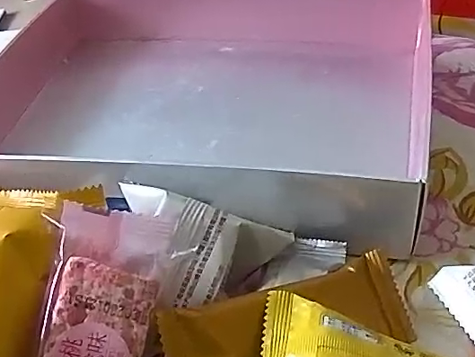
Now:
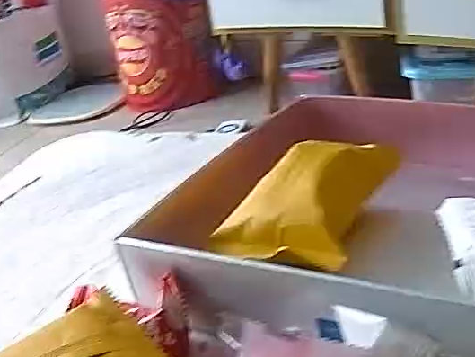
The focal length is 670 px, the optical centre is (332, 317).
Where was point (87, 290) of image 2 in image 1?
out of view
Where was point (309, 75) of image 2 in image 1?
out of view
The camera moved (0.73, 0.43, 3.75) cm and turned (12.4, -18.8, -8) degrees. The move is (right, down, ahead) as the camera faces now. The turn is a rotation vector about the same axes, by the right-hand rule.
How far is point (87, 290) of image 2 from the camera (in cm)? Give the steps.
Same point in image 1: out of view, so can't triangulate
Estimated depth ≈ 31.5 cm
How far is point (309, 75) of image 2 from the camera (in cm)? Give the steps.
Same point in image 1: out of view, so can't triangulate
Estimated depth ≈ 130.8 cm
